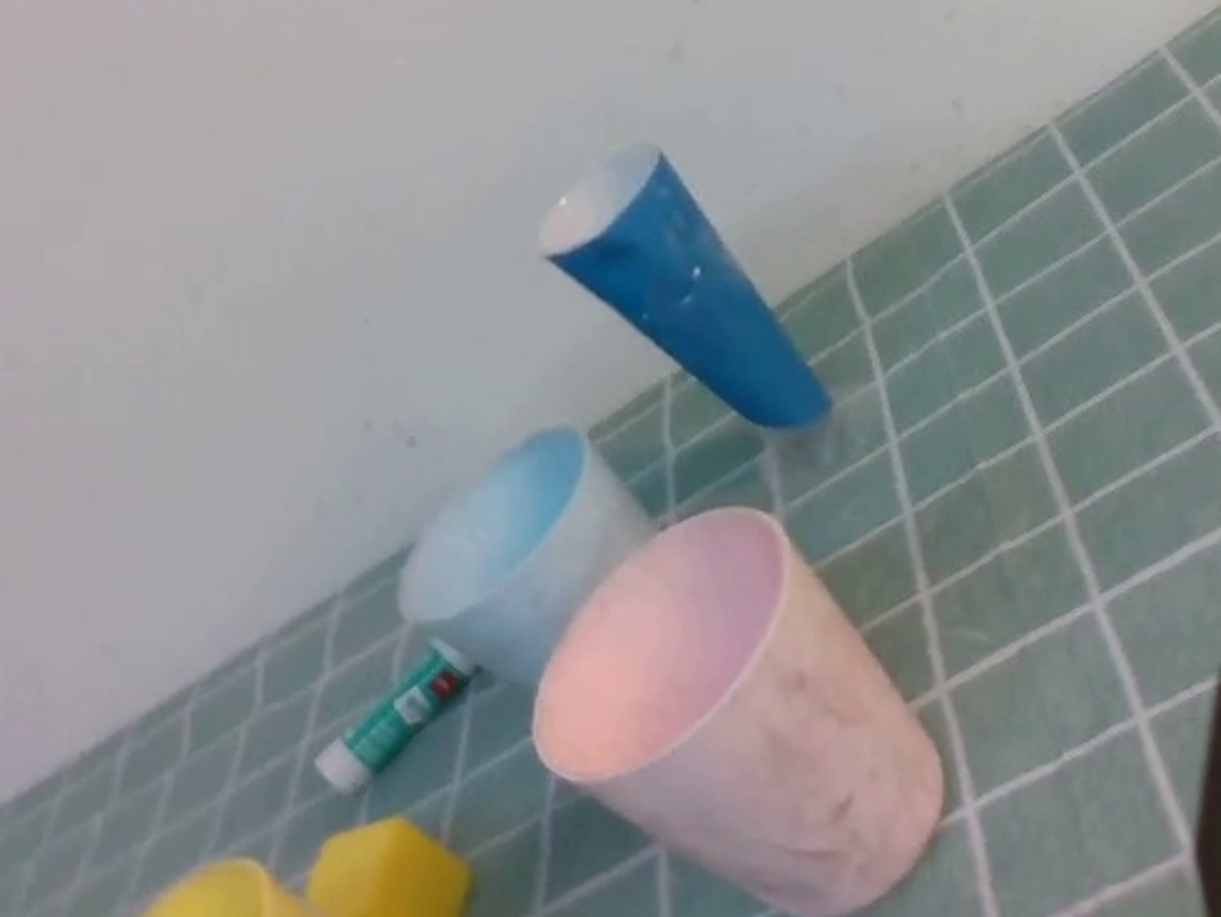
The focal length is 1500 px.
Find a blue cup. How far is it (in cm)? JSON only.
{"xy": [631, 235], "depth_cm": 42.0}
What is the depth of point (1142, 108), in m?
0.507
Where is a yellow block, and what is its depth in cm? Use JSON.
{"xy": [382, 870], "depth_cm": 40.7}
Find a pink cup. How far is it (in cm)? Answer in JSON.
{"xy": [731, 748], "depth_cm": 31.1}
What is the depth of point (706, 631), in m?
0.369
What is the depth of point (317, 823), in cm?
51.0
